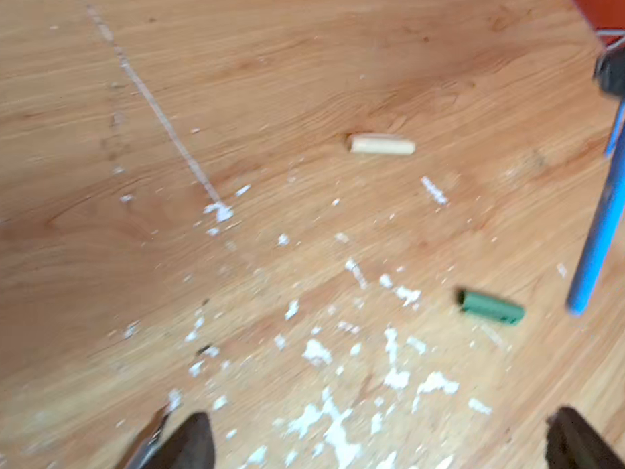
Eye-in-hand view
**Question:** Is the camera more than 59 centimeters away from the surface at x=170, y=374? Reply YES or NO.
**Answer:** NO

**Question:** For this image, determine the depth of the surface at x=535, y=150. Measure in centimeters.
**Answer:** The z-distance from the camera to the surface at x=535, y=150 is 42.8 centimeters.

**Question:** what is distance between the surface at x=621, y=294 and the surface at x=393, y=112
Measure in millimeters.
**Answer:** The surface at x=621, y=294 and the surface at x=393, y=112 are 271 millimeters apart.

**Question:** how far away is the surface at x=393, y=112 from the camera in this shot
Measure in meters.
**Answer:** The z-distance from the camera to the surface at x=393, y=112 is 0.388 meters.

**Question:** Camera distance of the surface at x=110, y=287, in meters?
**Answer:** The surface at x=110, y=287 is at a depth of 0.285 meters.

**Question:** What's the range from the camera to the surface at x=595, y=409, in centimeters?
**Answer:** The range from the camera to the surface at x=595, y=409 is 35.4 centimeters.

